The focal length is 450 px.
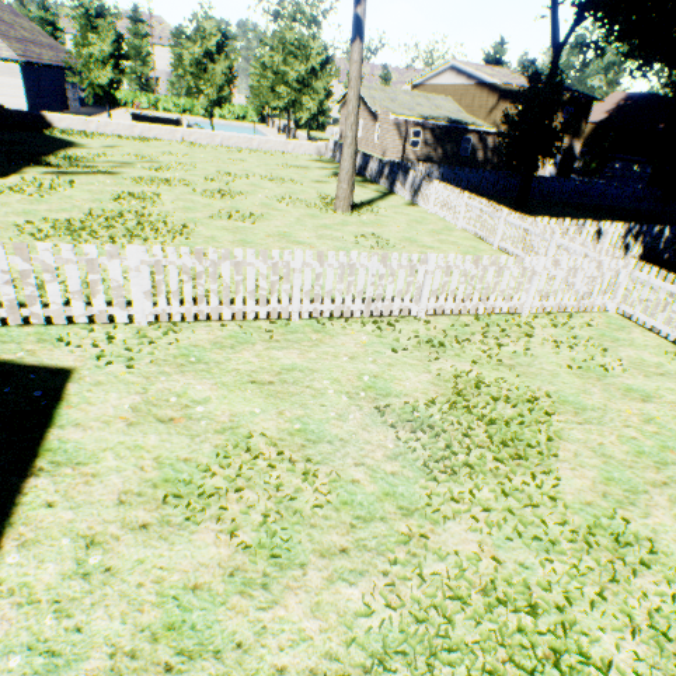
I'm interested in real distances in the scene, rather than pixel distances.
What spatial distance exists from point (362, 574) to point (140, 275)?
5.45 metres

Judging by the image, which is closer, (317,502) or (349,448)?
(317,502)

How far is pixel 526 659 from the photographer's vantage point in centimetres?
325

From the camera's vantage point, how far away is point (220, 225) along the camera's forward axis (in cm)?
1340

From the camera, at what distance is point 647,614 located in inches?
142

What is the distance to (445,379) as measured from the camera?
6703 mm

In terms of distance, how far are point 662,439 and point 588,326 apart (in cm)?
387

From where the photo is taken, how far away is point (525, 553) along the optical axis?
4086mm

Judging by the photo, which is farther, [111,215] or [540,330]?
[111,215]

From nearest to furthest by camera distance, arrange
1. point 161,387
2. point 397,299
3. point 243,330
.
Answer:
point 161,387, point 243,330, point 397,299

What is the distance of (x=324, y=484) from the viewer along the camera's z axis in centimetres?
465

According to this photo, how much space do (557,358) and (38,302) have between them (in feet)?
27.5

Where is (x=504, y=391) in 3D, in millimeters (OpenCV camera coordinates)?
(2523, 817, 6598)

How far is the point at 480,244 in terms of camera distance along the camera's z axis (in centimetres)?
1470

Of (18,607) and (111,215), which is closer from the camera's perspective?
(18,607)

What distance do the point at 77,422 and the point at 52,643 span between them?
2.52m

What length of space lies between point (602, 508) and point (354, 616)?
3.00m

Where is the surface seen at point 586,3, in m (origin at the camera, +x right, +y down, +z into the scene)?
(11.17, -14.96, 19.41)

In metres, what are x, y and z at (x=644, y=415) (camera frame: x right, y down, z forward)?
(4.57, 1.16, 6.34)

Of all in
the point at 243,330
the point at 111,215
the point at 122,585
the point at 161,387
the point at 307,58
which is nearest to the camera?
the point at 122,585

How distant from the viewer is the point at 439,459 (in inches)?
200

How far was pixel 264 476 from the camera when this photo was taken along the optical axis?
473 cm

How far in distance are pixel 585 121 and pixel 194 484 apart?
49.8m
